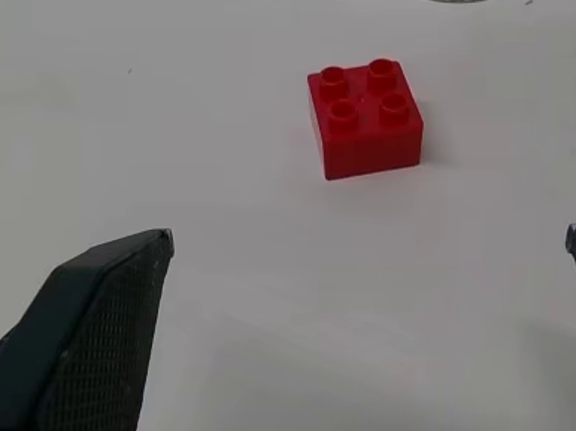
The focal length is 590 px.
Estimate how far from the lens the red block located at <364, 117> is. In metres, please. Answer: ~0.179m
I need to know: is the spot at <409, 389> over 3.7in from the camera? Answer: yes
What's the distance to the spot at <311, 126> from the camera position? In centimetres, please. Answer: ~20.2cm
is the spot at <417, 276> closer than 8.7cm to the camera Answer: no
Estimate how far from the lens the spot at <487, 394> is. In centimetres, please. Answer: ~12.5cm
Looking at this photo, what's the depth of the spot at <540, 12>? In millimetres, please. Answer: ~230mm
